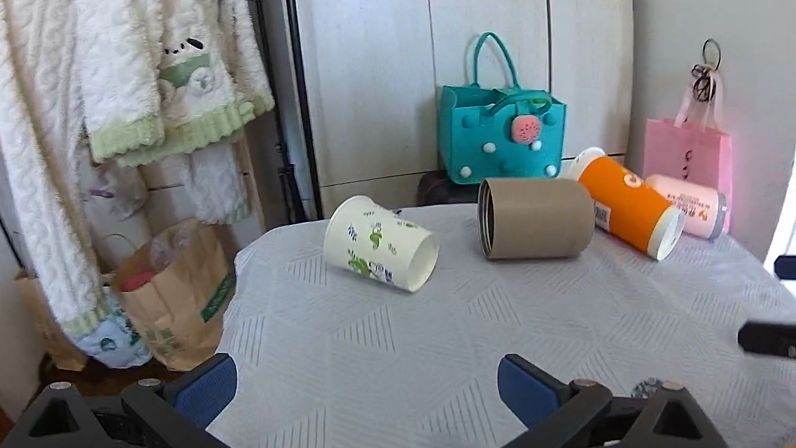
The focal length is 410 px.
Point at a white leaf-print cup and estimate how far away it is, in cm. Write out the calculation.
Location: (368, 241)
Edge pixels: (328, 223), (436, 261)
Size in pixels = √((436 − 328)² + (261 − 223)²) = 114 px
Physical size ≈ 10.0 cm
Depth = focal length × physical size / size in pixels = 410 × 10.0 / 114 = 36.0 cm
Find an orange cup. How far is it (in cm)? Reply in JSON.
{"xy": [636, 214], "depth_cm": 34.8}
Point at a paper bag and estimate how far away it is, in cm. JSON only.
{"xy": [63, 352], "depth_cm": 98.1}
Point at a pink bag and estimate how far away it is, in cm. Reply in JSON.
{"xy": [685, 149], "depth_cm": 80.6}
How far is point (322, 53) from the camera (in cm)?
89.5
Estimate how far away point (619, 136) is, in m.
1.117
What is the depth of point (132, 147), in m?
0.507
